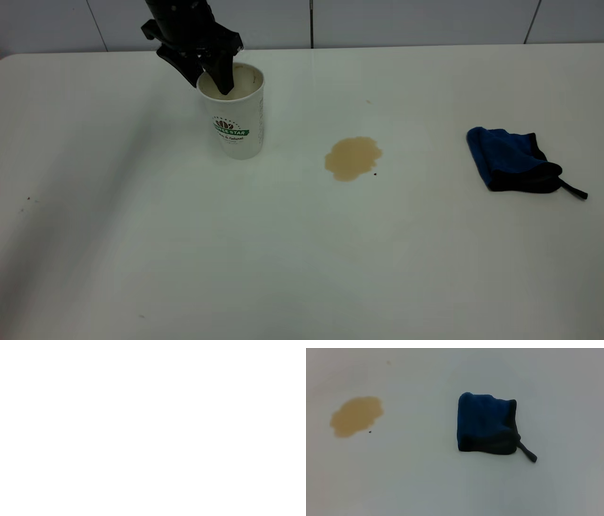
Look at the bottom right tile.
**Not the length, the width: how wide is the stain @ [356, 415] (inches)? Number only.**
3.6

